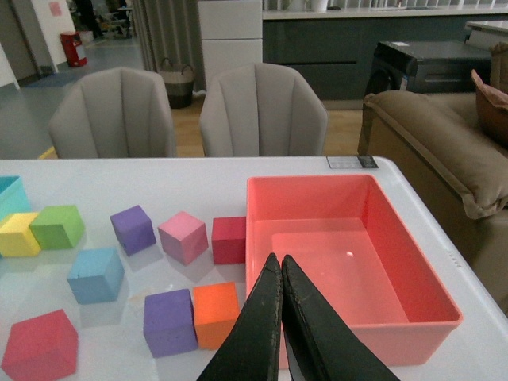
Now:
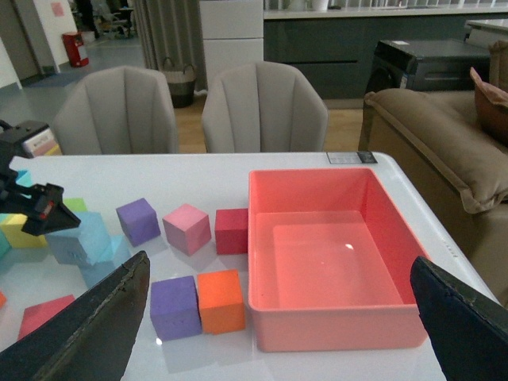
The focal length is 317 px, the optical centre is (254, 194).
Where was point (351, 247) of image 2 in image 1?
[352, 256]
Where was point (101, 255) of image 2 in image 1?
[92, 267]
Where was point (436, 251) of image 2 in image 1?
[439, 260]
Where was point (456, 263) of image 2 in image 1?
[460, 273]
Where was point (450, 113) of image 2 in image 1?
[451, 115]
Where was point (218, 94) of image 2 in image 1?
[216, 95]
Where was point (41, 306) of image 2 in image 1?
[30, 322]
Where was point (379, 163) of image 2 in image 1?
[379, 167]
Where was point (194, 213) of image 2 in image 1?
[190, 221]
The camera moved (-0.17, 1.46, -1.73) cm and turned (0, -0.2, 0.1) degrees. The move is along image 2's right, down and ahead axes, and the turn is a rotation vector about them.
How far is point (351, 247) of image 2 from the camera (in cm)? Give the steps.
Same point in image 1: (352, 256)
Lens distortion: small
Corrected for the turn = (352, 256) rotated by (0, 0.2, -0.1) degrees = (353, 256)
Disparity in y = 256 - 247 = 9 px, too small to triangulate
Estimated depth ~ 59.1 cm
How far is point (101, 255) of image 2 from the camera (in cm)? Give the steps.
Same point in image 1: (92, 267)
Lens distortion: small
Corrected for the turn = (92, 267) rotated by (0, 0.2, -0.1) degrees = (94, 267)
Disparity in y = 267 - 255 = 12 px
Pixels from centre = 267 - 194 = 73 px
Depth = (focal length * move down - pixels from centre * move ahead) / disparity = (317 * 1.46 - 73 * (-1.73)) / 12 = (462.82 - (-126.29)) / 12 = 589.11 / 12 = 49.1 cm
